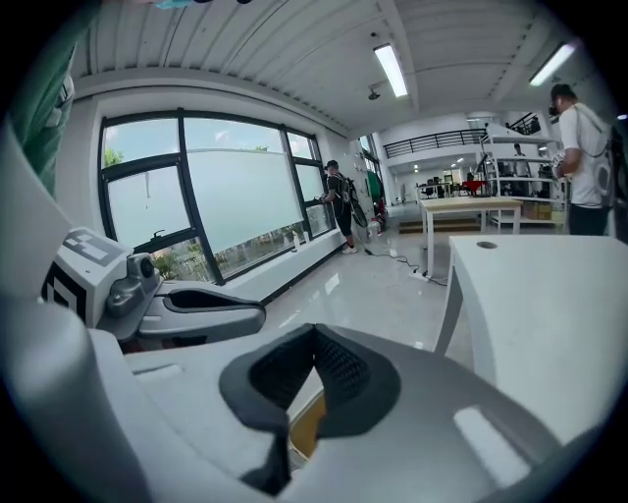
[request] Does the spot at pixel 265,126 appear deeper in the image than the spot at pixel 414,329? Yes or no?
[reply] Yes.
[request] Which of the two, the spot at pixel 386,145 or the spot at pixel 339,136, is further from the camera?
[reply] spot at pixel 386,145
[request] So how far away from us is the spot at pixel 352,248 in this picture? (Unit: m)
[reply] 2.69
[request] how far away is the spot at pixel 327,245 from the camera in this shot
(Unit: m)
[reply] 2.64
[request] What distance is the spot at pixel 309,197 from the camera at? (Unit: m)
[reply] 2.78
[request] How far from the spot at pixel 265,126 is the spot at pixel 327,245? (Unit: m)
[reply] 2.29
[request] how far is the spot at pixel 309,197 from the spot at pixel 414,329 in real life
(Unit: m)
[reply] 2.62
